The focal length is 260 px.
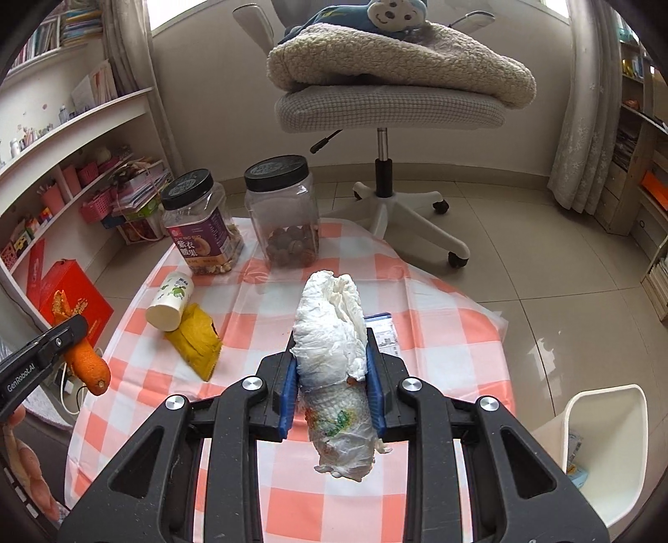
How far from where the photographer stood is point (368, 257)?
40.8 cm

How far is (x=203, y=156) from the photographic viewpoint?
112.3 centimetres

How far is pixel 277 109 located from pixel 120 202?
101.4 centimetres

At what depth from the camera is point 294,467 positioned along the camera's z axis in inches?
8.02

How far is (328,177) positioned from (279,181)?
0.97 metres

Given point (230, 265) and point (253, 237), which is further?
point (253, 237)

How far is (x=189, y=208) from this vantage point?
0.33 metres

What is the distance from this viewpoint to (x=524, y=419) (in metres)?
0.38

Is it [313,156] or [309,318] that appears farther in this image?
[313,156]

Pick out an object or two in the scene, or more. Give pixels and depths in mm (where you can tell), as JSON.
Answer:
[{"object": "crumpled white tissue wad", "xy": [334, 334], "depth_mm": 100}, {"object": "white plastic bin", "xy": [605, 451]}]

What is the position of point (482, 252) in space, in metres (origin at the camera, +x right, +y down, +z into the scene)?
(0.498, -0.068, 0.759)

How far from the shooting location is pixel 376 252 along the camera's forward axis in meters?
0.42

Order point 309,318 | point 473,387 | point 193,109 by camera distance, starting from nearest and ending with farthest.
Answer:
1. point 309,318
2. point 473,387
3. point 193,109

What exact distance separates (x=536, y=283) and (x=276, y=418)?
875 millimetres

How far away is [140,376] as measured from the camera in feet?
0.93

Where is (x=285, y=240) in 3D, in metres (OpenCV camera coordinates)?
(-0.072, -0.049, 0.376)

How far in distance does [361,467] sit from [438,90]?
50.2cm

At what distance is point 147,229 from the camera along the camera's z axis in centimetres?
104.8
